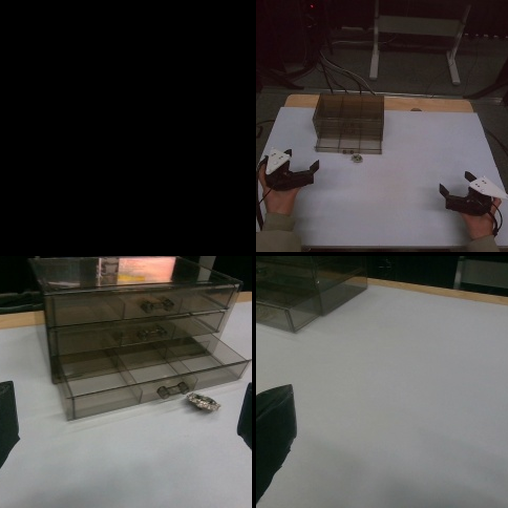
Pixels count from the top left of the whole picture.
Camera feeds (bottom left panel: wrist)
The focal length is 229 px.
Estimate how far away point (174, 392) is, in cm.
24.6
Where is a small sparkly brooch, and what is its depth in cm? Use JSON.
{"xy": [203, 402], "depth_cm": 24.3}
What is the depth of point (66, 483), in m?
0.18
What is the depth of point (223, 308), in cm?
28.5
